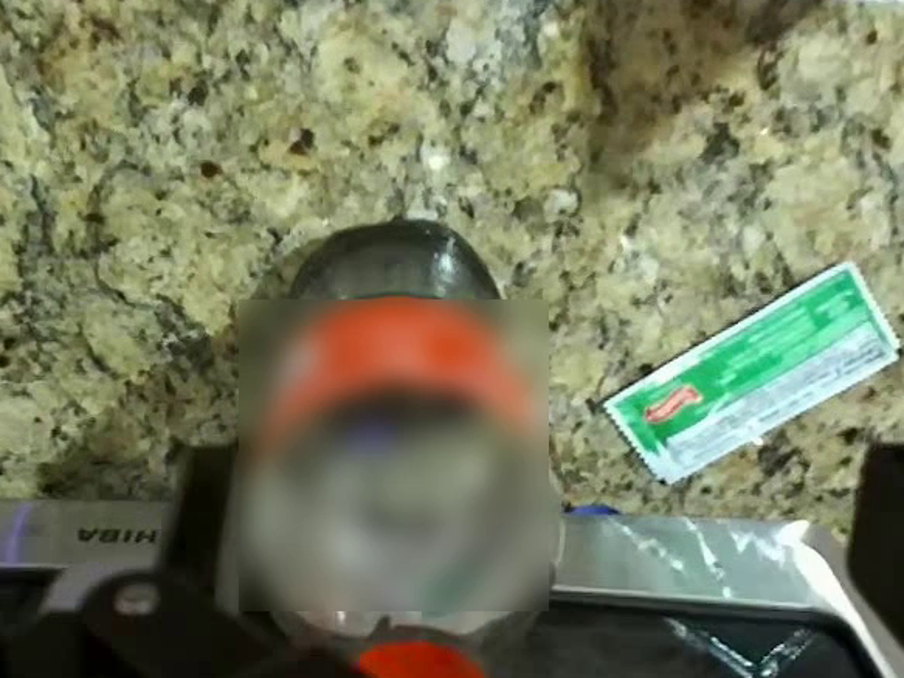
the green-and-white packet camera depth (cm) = 40
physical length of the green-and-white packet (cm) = 10
